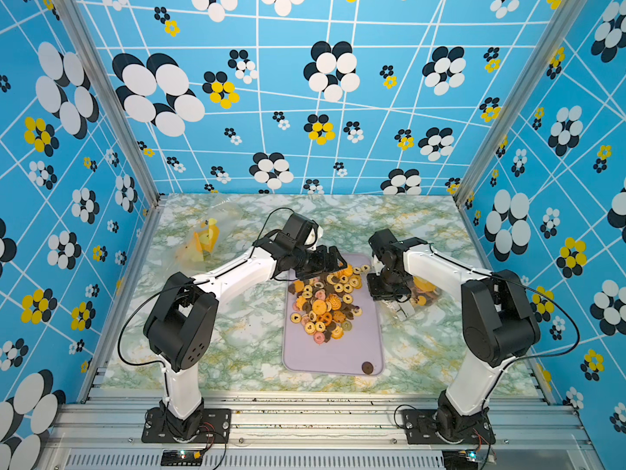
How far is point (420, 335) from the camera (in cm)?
89.5
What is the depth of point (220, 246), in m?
1.066
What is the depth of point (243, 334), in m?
0.900
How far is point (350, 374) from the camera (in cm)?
82.6
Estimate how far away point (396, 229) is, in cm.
113.2
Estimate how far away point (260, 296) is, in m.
0.972
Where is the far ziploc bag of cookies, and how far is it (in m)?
(214, 235), 1.026 m
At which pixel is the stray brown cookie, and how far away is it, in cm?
(367, 367), 83.2 cm
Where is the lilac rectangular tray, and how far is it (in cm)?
(303, 354), 85.4 cm
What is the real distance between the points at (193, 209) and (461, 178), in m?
1.007
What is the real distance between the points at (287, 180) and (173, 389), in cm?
82.0
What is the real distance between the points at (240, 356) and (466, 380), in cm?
53.4
